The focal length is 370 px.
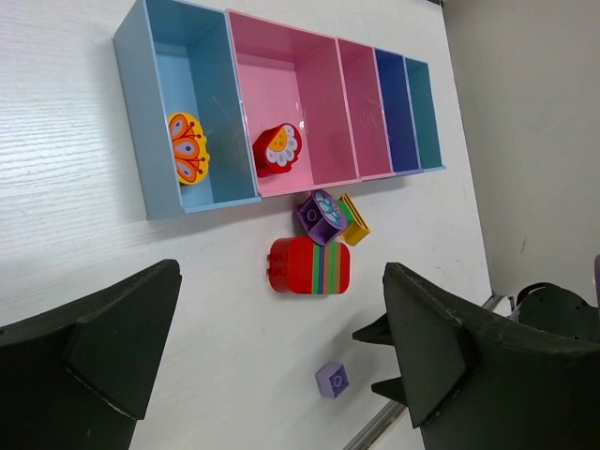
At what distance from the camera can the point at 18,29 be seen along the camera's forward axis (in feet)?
0.901

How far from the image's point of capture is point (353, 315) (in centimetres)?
51.6

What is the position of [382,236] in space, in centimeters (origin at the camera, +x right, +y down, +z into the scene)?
(13.9, 1.3, 57.6)

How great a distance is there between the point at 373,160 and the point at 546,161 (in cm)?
55.0

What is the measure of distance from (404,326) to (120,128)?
0.979 feet

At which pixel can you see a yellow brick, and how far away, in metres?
(354, 222), 0.450 metres

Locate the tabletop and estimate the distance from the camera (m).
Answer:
(75, 187), 0.293 m

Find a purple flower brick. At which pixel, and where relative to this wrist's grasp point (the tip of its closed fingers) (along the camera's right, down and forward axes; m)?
[319,214], offset (0.035, -0.033, 0.273)

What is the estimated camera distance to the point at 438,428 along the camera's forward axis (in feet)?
0.307

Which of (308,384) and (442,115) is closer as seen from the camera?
(308,384)

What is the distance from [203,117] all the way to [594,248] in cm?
85.5

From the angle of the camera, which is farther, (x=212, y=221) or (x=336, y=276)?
(x=336, y=276)

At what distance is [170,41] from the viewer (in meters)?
0.346

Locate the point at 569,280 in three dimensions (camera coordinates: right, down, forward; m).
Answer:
(0.625, 0.118, 0.823)

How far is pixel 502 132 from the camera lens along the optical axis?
0.852 m

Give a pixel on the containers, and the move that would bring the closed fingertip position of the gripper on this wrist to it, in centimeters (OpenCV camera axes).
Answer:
(136, 122), offset (-12.9, -10.8, 16.4)

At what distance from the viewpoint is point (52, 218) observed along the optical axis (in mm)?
281

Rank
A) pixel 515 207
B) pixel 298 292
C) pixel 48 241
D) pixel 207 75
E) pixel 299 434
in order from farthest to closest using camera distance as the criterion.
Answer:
1. pixel 515 207
2. pixel 299 434
3. pixel 298 292
4. pixel 207 75
5. pixel 48 241

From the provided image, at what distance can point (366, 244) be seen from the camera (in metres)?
0.546

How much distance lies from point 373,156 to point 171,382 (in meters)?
0.359

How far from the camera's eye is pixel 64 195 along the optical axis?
11.32 inches
